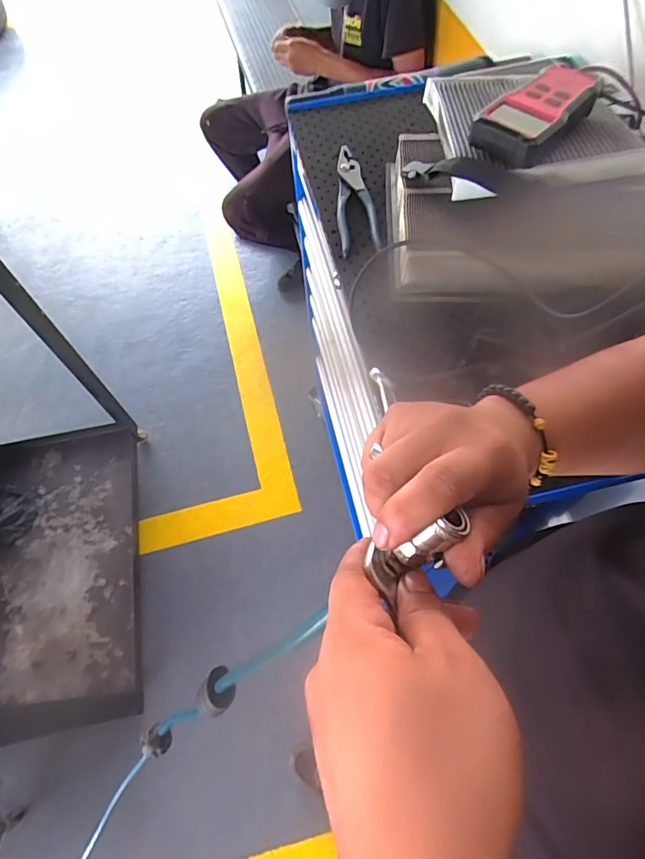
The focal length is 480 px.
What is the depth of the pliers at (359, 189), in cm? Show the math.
Edge pixels: (343, 145), (346, 258)
True size across the view: about 14.8 cm
Size in the image = sqrt((346 - 343)^2 + (258 - 145)^2) = 113 px
Depth = focal length * true size / size in the image = 480 * 14.8 / 113 = 62.9 cm
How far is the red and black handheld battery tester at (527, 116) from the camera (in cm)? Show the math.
Edge pixels: (492, 160), (582, 70)
True size across the view: about 14.2 cm
Size in the image = sqrt((582 - 492)^2 + (160 - 70)^2) = 127 px
Depth = focal length * true size / size in the image = 480 * 14.2 / 127 = 53.7 cm
